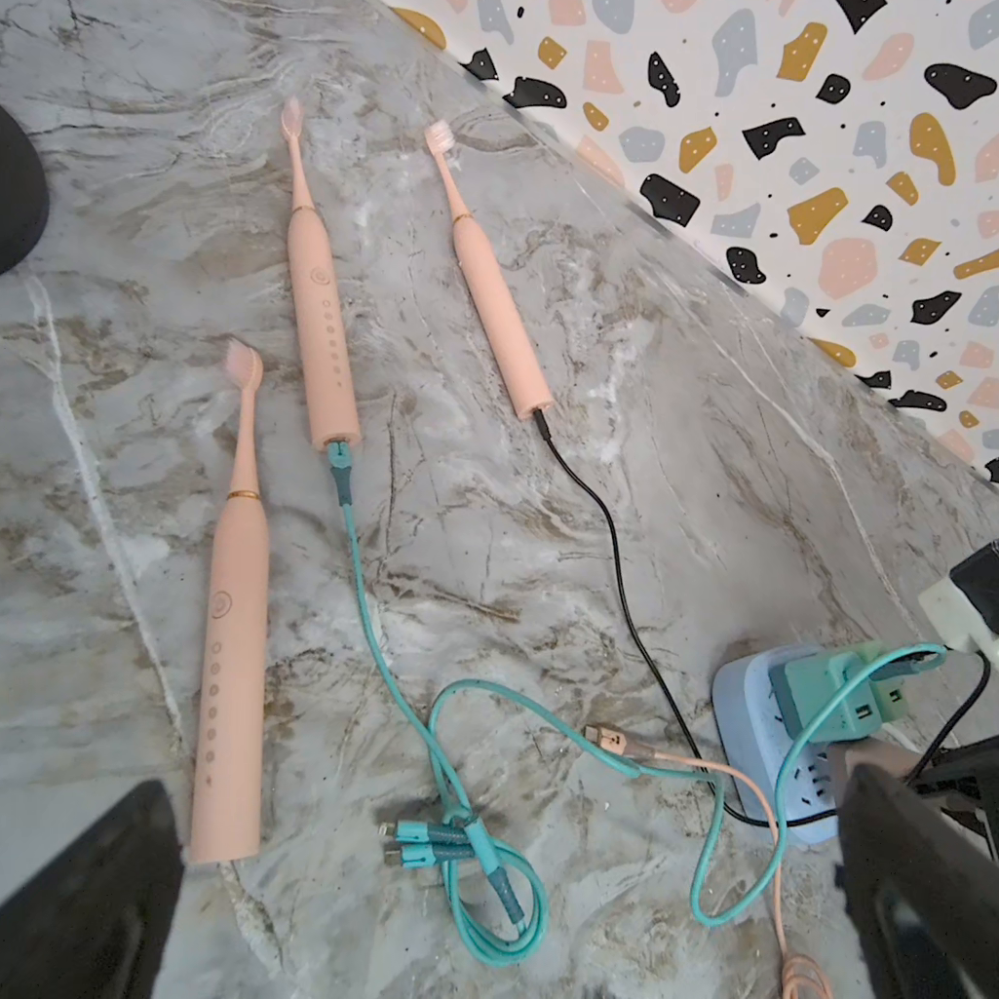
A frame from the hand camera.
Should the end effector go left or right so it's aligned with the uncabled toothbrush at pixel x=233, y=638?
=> Left.
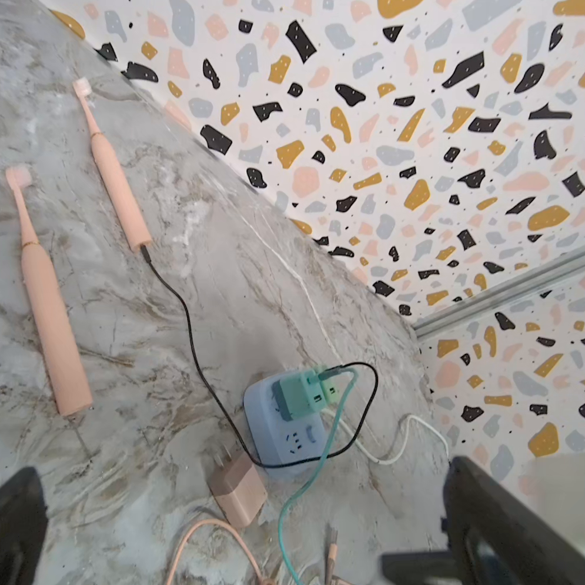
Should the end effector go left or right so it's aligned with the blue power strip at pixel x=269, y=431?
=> Right.
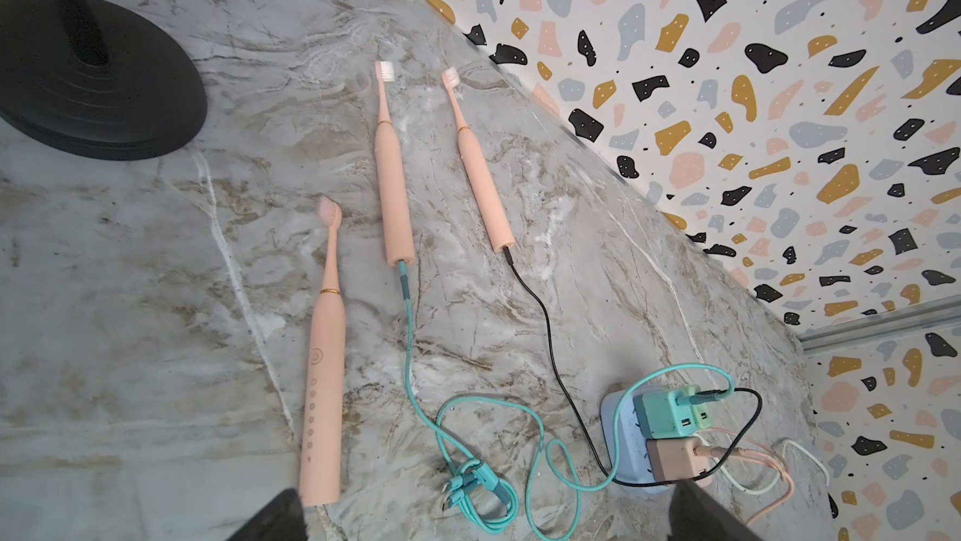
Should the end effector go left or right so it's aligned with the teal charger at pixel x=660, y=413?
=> Right.
